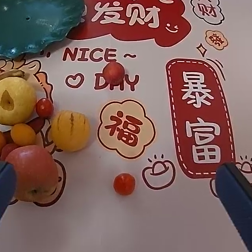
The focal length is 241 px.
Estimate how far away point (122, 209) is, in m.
0.28
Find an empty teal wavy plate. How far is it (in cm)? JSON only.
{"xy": [28, 17], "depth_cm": 45.9}
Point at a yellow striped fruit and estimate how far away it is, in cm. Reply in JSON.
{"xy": [70, 130], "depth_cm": 28.0}
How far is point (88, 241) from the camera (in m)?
0.25
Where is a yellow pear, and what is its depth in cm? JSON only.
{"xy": [11, 100], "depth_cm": 30.8}
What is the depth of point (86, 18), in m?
0.47
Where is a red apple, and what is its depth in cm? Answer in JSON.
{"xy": [32, 171], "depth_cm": 24.2}
